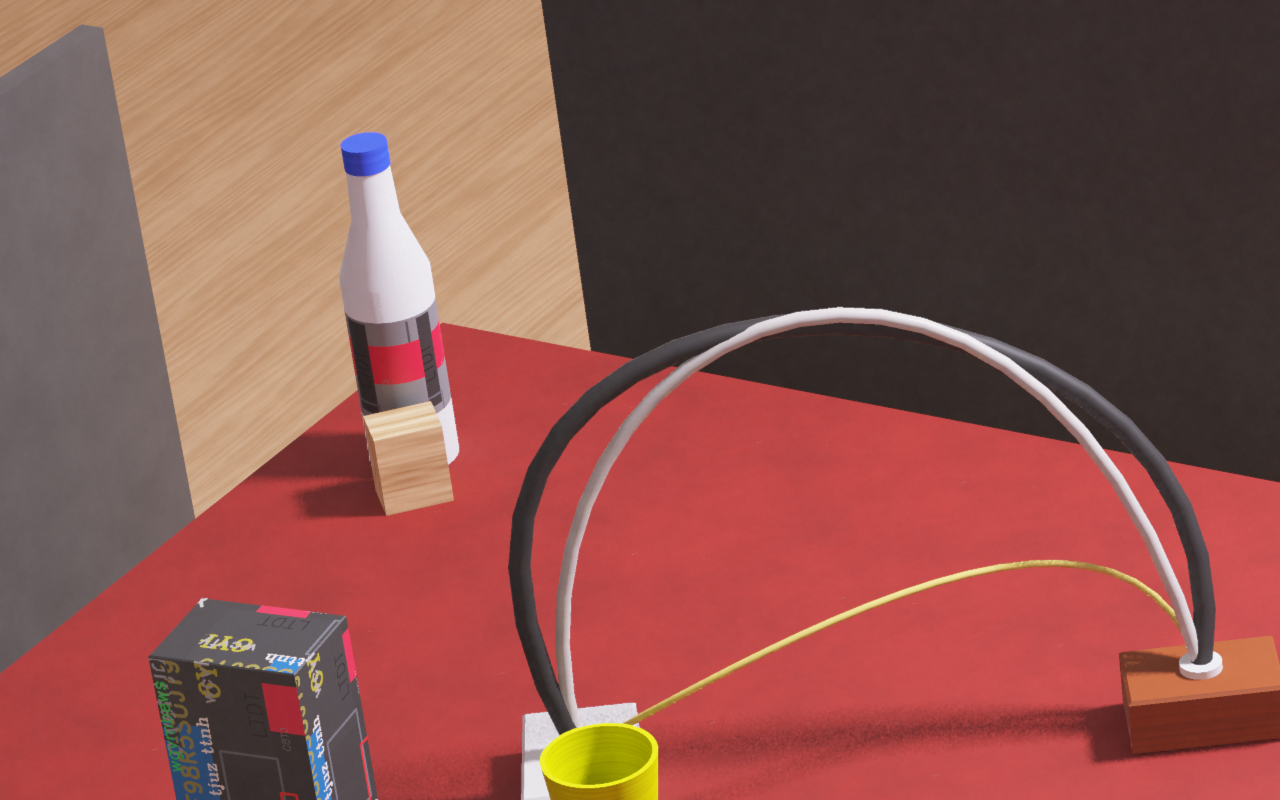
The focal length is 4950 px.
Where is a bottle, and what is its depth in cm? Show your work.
Pixel: (389, 296)
Opposite edges: (362, 133), (406, 406)
Span in the image = √((406 - 362)² + (406 - 133)²) = 277 px
True span ≈ 18.6 cm
Depth = focal length · true span / span in the image = 4950 · 18.6 / 277 = 332.4 cm
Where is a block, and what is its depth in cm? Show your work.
Pixel: (408, 458)
Opposite edges: (400, 408), (417, 508)
Span in the image = √((417 - 400)² + (508 - 408)²) = 101 px
True span ≈ 6.6 cm
Depth = focal length · true span / span in the image = 4950 · 6.6 / 101 = 323.5 cm
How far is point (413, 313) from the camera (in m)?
3.21
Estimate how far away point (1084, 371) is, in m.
3.40
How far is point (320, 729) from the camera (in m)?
2.73
